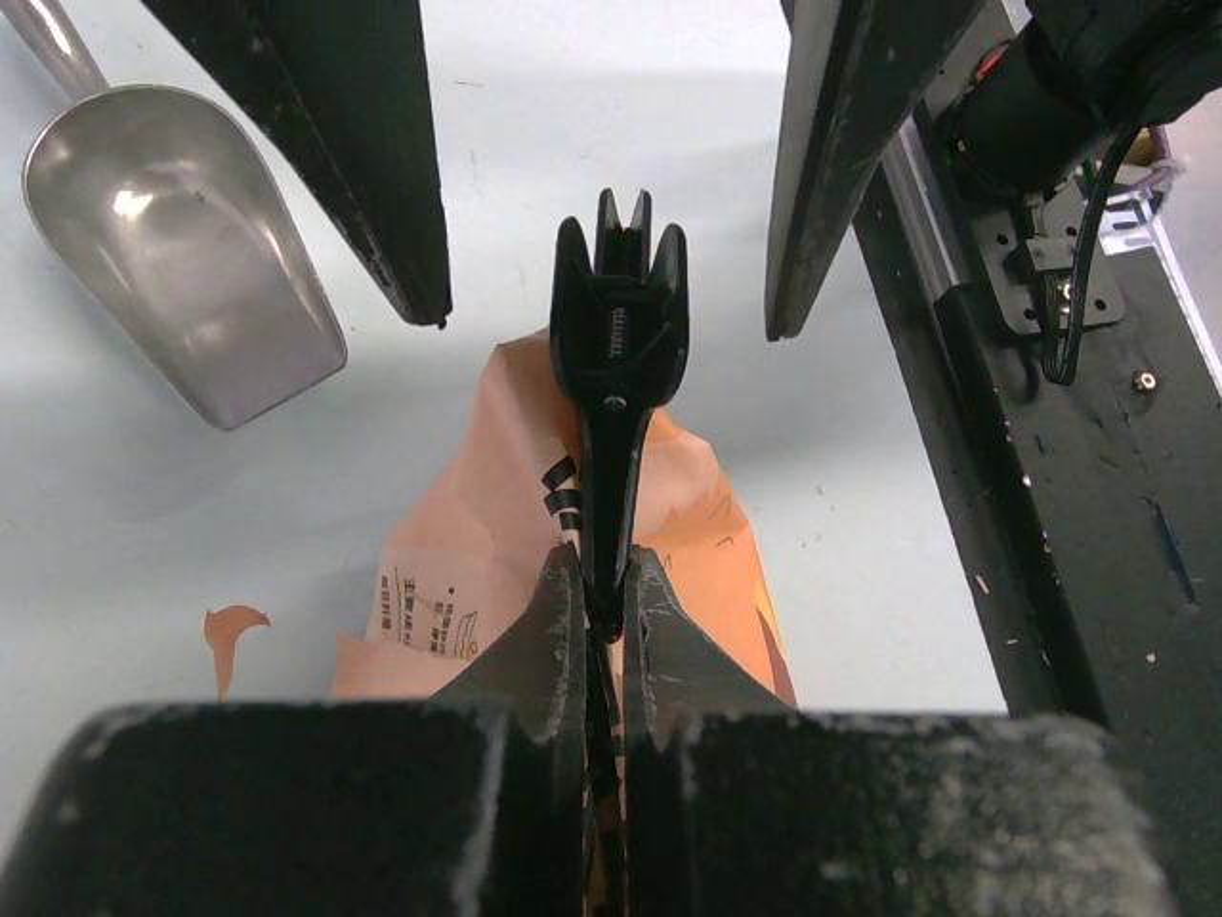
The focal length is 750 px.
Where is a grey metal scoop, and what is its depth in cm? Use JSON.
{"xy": [182, 230], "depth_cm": 30.5}
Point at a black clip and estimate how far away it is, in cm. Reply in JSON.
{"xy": [615, 325], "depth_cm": 13.0}
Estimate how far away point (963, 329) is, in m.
0.36
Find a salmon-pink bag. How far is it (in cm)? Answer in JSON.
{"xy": [478, 554], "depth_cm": 17.5}
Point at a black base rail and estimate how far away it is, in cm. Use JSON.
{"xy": [1072, 497], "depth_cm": 34.0}
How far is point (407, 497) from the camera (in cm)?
29.6
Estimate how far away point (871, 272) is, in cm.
37.3
